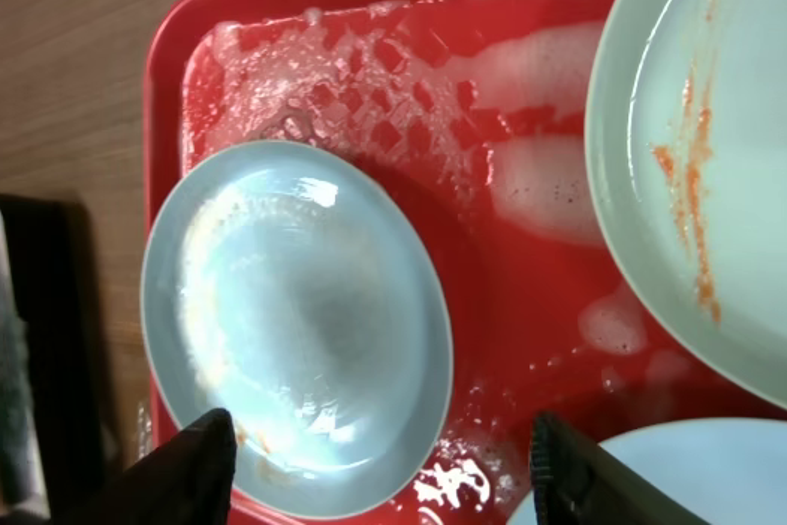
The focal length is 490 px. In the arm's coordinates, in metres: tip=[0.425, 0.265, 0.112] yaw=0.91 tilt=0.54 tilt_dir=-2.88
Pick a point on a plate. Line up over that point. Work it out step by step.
Plate: at (294, 302)
Going straight down, the gripper lands at: (506, 311)
Error right in the picture: about -0.106 m
Error up in the picture: about -0.007 m
Picture right, in the arm's axes = (cos(yaw), sin(yaw)) = (cos(0.91), sin(0.91)) = (0.614, 0.790)
Picture up, in the arm's axes = (-sin(yaw), cos(yaw)) = (-0.790, 0.614)
Move = error right * picture right + error up * picture up = -0.106 * (0.614, 0.790) + (-0.007) * (-0.790, 0.614) = (-0.060, -0.088) m
New position = tip + move = (0.425, 0.265) + (-0.060, -0.088) = (0.365, 0.177) m
Distance to move = sqrt((-0.060)^2 + (-0.088)^2) = 0.107 m
Lined up before the move (within 0.02 m)? 0.107 >= 0.02, so no
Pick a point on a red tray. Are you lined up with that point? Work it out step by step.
Red tray: at (431, 86)
Going straight down, the gripper lands at: (506, 311)
Error right in the picture: about -0.034 m
Error up in the picture: about 0.093 m
Picture right, in the arm's axes = (cos(yaw), sin(yaw)) = (cos(0.91), sin(0.91)) = (0.614, 0.790)
Picture up, in the arm's axes = (-sin(yaw), cos(yaw)) = (-0.790, 0.614)
Move = error right * picture right + error up * picture up = -0.034 * (0.614, 0.790) + 0.093 * (-0.790, 0.614) = (-0.094, 0.030) m
New position = tip + move = (0.425, 0.265) + (-0.094, 0.030) = (0.331, 0.295) m
Distance to move = sqrt((-0.094)^2 + 0.030^2) = 0.099 m
Lined up (within 0.02 m)? 0.099 >= 0.02, so no
